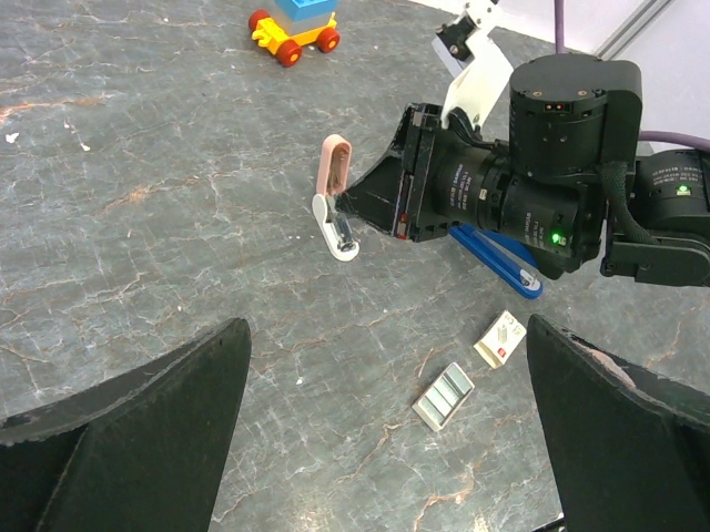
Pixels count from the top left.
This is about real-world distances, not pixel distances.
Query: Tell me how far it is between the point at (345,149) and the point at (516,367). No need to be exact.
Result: 0.27 meters
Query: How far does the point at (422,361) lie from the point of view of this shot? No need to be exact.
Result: 0.43 meters
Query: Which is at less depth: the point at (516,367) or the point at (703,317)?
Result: The point at (516,367)
